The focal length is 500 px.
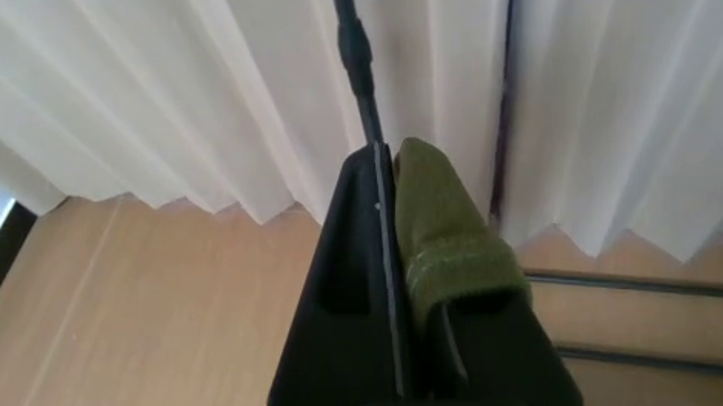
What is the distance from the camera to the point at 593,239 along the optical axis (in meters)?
1.135

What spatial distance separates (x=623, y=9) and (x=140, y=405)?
132.0 cm

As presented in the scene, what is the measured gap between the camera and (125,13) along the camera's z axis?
0.771 meters

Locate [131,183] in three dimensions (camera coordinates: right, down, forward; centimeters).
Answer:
(-64.9, -5.6, 141.1)

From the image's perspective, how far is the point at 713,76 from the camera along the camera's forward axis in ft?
2.475

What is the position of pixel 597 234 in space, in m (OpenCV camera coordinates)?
(0.522, 0.068, 1.111)

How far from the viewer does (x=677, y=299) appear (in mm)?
1125

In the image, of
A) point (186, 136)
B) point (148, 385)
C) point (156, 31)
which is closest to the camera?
point (156, 31)

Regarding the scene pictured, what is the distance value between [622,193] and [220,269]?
3.318 ft

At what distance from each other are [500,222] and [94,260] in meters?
1.181

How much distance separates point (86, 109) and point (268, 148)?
16.40 inches

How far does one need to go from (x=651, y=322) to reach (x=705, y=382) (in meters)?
0.144

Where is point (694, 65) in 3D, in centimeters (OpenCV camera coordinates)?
(49.3, -20.4, 73.1)

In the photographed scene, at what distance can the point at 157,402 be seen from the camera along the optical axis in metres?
1.252

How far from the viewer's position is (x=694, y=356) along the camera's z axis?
1.066 meters

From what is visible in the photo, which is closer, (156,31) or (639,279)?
(156,31)

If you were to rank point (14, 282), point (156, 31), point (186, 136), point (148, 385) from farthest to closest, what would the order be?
point (14, 282), point (148, 385), point (186, 136), point (156, 31)

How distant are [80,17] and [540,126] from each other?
2.653 feet

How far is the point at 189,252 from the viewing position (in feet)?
4.744

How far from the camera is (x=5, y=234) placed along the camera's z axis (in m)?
1.534

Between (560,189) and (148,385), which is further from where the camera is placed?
(148,385)

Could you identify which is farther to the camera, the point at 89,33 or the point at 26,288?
the point at 26,288

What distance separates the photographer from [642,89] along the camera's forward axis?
739 mm
